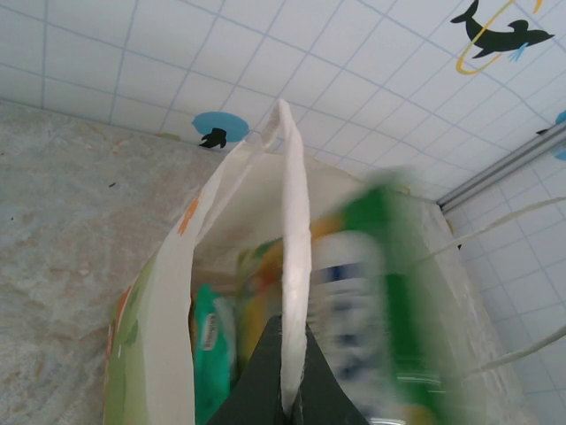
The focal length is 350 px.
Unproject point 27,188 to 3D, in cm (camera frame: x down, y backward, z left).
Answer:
(-2.8, -37.0, 27.4)

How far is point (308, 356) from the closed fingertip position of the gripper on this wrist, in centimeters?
2.6

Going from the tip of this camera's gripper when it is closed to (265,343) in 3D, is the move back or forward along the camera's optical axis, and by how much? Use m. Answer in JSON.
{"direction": "back", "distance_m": 0.020}

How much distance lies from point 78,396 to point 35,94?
0.360m

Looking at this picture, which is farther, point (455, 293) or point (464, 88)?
point (455, 293)

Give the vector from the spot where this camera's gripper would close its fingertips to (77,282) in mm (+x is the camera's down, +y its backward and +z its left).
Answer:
(37, -253, 209)

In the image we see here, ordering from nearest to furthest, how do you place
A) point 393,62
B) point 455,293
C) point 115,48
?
point 115,48 < point 393,62 < point 455,293

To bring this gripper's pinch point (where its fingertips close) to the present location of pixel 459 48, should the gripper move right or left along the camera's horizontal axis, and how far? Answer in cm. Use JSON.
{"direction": "right", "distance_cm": 25.4}

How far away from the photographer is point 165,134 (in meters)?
0.530

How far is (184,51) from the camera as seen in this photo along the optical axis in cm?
42.1

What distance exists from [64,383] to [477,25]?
0.632m

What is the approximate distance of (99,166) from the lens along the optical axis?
1.404ft

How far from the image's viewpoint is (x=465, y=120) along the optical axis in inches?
25.12

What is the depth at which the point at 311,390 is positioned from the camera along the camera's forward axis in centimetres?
5.8

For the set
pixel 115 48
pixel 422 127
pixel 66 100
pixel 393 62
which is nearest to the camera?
pixel 115 48

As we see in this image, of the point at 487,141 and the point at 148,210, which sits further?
the point at 487,141

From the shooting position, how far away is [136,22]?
38.1cm

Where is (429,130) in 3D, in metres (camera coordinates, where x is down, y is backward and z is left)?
(-0.156, -0.644, -0.275)

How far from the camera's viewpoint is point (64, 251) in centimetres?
35.7

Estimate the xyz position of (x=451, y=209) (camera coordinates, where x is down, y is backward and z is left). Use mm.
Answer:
(-12, -887, -436)

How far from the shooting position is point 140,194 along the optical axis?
0.438 metres

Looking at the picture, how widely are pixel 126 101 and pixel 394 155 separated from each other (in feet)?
1.615

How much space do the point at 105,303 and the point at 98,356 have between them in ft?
0.169

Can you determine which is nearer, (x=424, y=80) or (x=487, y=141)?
(x=424, y=80)

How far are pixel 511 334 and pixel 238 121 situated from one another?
28.30 inches

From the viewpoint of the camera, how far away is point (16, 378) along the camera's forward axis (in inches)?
11.36

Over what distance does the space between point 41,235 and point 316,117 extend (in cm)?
40.9
